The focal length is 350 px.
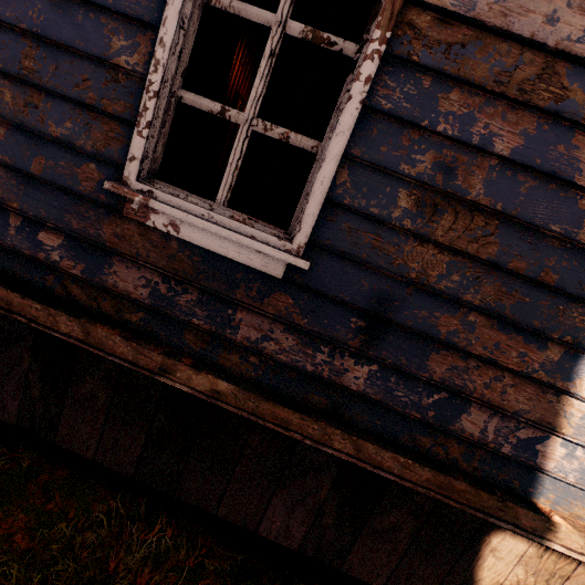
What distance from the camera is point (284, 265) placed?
168cm

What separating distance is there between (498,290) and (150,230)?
1701mm

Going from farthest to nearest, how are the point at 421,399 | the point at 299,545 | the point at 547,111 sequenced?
1. the point at 299,545
2. the point at 421,399
3. the point at 547,111

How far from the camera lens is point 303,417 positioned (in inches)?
72.1

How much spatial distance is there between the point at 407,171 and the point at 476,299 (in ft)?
2.20

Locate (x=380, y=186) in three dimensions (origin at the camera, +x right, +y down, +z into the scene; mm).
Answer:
(399, -486, 1604)

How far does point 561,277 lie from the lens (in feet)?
5.34

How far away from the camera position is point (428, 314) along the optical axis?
1735mm

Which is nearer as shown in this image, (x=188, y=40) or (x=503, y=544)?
(x=188, y=40)

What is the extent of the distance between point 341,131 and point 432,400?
4.54 ft

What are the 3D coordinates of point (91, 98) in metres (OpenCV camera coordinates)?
(-0.96, -0.93, 1.61)

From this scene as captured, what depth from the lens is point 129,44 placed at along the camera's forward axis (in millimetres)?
1537

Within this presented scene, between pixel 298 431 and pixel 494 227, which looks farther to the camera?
pixel 298 431

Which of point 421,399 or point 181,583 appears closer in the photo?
point 421,399

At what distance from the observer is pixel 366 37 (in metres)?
1.48

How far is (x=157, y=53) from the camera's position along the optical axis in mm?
1498

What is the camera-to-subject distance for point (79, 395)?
2.19 metres

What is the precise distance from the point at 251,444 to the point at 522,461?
143 centimetres

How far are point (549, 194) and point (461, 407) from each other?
1075 mm

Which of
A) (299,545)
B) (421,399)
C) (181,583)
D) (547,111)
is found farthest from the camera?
(299,545)

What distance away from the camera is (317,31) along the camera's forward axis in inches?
59.3

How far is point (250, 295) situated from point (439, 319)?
36.5 inches

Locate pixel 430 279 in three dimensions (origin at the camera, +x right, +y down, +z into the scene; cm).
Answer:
(64, -7, 168)
